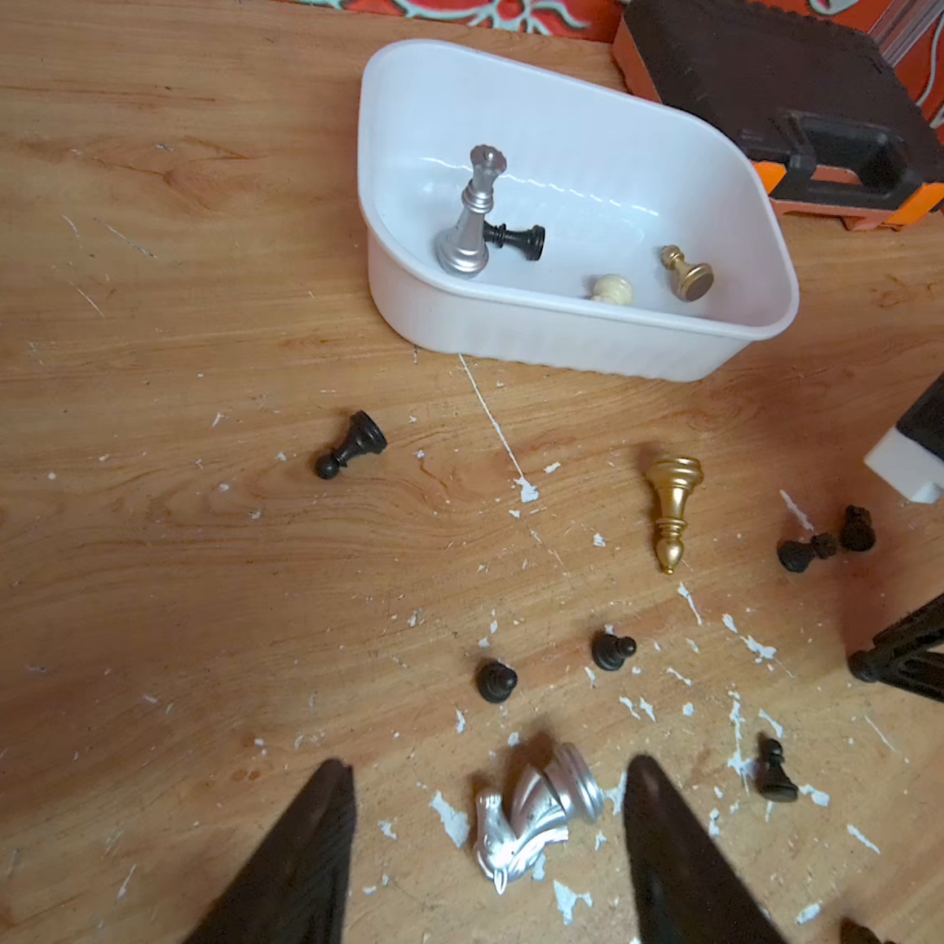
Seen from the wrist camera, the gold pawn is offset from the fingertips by 5 in right.
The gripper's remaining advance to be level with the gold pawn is 12 in.
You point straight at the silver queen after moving 0 in left and 3 in up.
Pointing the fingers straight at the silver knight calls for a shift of 1 in right and 4 in down.
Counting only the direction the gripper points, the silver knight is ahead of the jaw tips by 3 in.
